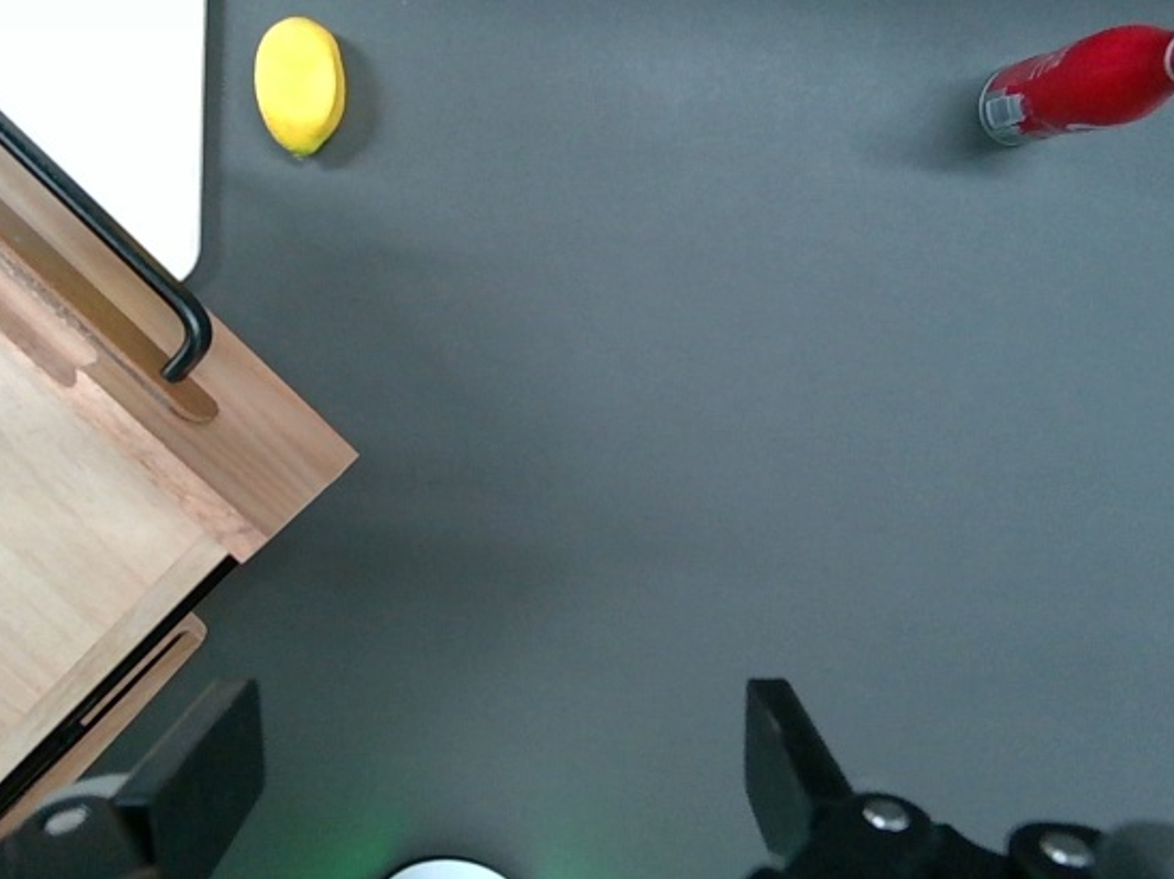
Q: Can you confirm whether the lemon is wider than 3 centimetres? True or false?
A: True.
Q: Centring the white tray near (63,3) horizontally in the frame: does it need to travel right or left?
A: Right.
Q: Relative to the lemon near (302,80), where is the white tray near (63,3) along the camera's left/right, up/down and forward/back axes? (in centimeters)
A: Left: 17.0 centimetres / up: 6.3 centimetres / forward: 2.5 centimetres.
